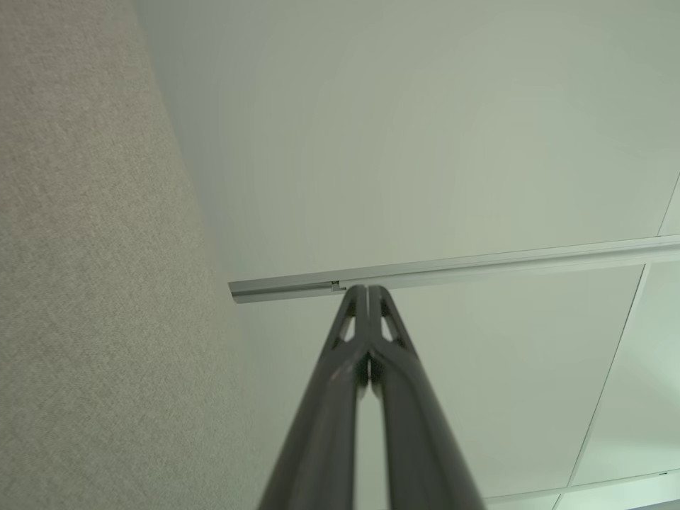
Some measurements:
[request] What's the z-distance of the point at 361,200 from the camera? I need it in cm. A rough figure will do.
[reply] 71 centimeters
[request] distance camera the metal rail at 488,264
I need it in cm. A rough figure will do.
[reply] 79 centimeters
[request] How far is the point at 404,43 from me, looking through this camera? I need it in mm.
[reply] 583 millimeters
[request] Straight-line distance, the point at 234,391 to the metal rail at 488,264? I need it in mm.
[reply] 615 millimeters
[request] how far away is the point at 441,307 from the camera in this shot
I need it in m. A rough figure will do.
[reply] 0.85 meters
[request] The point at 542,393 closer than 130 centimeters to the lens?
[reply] yes
